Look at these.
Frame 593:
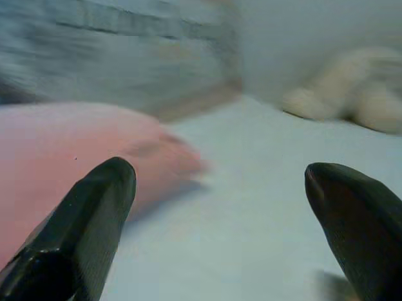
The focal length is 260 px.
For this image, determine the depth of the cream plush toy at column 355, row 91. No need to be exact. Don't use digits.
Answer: ninety-three centimetres
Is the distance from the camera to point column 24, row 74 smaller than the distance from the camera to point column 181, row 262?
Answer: no
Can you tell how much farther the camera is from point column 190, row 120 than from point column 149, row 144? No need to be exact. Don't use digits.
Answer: forty-five centimetres
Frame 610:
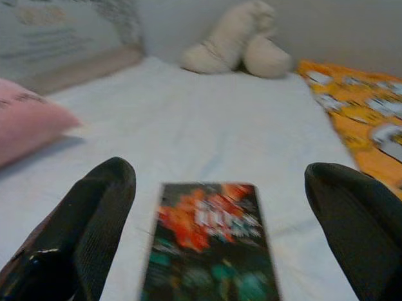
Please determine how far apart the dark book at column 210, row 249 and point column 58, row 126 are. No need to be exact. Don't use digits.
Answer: thirty-five centimetres
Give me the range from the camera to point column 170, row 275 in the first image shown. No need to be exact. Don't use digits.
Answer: thirty centimetres
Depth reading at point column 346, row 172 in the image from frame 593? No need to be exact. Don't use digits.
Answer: eight centimetres
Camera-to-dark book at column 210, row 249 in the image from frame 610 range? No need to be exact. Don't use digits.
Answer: twenty-eight centimetres
